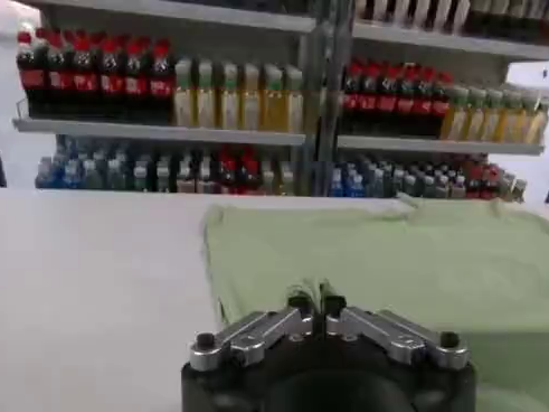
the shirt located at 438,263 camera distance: 41 cm.
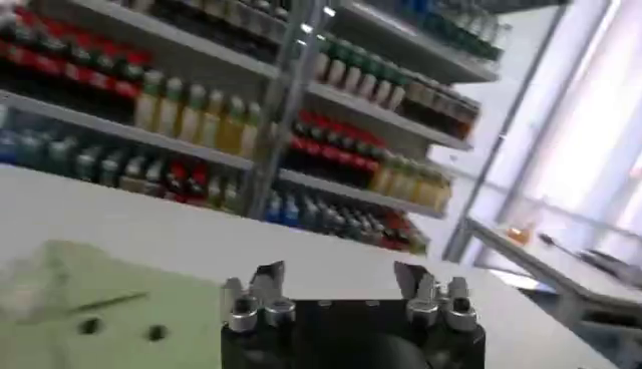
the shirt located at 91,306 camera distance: 31 cm.
